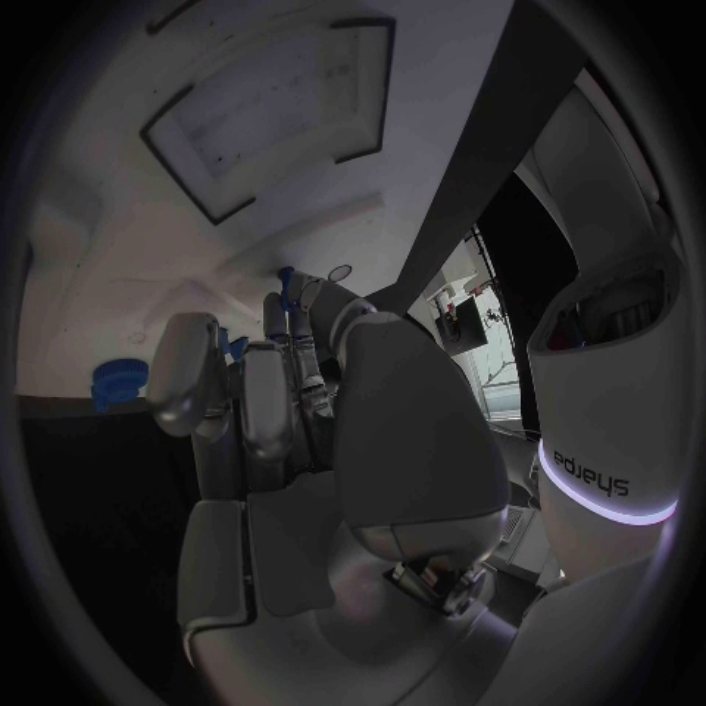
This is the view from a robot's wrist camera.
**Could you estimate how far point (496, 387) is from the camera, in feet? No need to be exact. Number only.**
10

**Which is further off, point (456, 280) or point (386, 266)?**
point (456, 280)

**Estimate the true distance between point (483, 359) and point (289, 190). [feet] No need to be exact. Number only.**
13

